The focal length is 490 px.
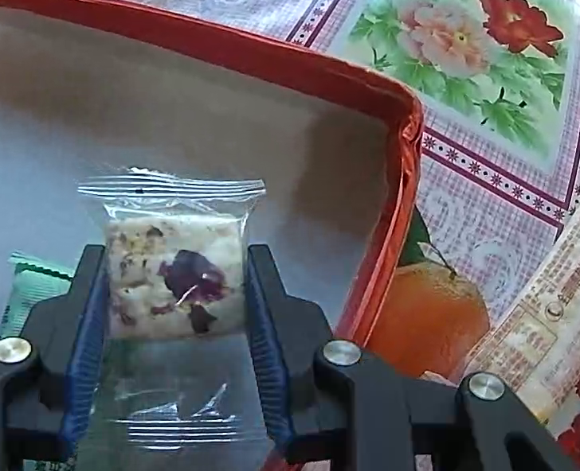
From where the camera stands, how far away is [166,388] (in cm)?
12.8

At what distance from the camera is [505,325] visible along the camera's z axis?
13.2cm

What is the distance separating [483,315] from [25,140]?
6.74 inches

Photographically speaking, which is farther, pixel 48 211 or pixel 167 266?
pixel 48 211

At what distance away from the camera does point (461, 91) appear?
17.0 centimetres

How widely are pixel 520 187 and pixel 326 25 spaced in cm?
9.5

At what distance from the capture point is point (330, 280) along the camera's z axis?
13.6 cm

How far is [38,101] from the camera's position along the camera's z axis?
165 mm

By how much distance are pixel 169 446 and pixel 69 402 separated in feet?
0.204

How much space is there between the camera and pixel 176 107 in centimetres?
15.7

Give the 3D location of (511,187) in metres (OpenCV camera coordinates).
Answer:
(0.079, -0.013, 0.160)

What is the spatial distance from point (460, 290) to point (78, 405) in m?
0.115

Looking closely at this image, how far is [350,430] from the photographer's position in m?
0.071

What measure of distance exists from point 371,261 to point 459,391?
0.148ft

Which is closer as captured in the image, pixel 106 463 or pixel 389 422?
pixel 389 422

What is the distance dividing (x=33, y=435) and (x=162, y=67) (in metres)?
0.130

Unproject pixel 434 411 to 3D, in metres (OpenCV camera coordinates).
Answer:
(0.026, 0.031, 0.080)

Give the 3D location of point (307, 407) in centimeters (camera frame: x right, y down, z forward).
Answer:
(0.4, 2.9, 7.9)

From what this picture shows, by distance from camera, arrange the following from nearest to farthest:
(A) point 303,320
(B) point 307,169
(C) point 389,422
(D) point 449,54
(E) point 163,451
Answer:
(C) point 389,422 < (A) point 303,320 < (E) point 163,451 < (B) point 307,169 < (D) point 449,54

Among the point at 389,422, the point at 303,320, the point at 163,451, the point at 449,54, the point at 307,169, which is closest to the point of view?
the point at 389,422

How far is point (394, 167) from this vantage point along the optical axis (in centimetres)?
12.6

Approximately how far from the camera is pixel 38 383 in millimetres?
73

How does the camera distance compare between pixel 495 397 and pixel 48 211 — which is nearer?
pixel 495 397
